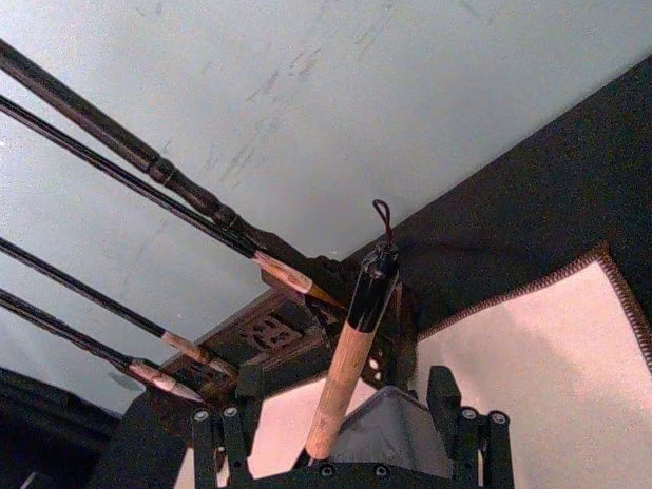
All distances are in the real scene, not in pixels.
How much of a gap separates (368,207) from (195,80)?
197mm

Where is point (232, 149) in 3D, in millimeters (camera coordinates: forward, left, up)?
(398, 89, 91)

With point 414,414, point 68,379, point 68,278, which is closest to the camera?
point 414,414

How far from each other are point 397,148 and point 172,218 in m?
0.27

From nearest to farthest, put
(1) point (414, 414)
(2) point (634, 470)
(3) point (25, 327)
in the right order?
(2) point (634, 470), (1) point (414, 414), (3) point (25, 327)

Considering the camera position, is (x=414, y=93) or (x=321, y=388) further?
(x=321, y=388)

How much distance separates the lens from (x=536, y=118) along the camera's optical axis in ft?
1.07

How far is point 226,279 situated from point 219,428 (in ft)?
1.39

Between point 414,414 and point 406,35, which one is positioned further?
point 406,35

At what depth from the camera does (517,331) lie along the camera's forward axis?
0.23 metres

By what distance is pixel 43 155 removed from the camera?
44.3 cm

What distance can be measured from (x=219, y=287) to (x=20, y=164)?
26.5 centimetres

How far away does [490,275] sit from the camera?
0.907ft

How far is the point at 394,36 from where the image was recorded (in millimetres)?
304

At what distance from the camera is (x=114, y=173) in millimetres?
209

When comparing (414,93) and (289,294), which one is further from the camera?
(414,93)

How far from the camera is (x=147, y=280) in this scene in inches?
22.75

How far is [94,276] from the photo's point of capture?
593 mm

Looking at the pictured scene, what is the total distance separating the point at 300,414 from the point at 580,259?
25.3 cm

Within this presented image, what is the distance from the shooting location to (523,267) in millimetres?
258

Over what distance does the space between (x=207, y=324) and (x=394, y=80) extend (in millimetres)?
460

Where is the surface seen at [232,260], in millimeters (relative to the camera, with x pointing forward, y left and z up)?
(517, 116, -20)

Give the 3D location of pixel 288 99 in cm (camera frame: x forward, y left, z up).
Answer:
(35.3, 3.2, 12.3)
